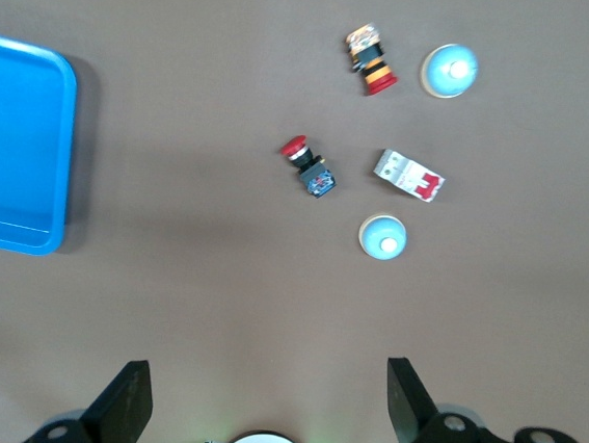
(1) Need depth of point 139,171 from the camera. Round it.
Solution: about 54 centimetres
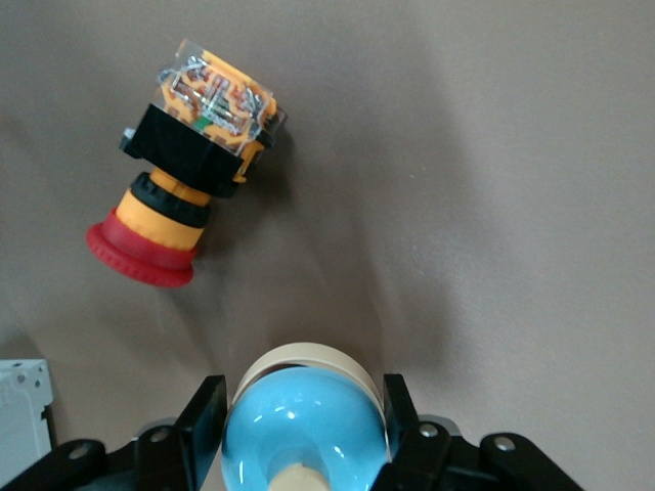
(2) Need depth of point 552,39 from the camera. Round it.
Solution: about 14 centimetres
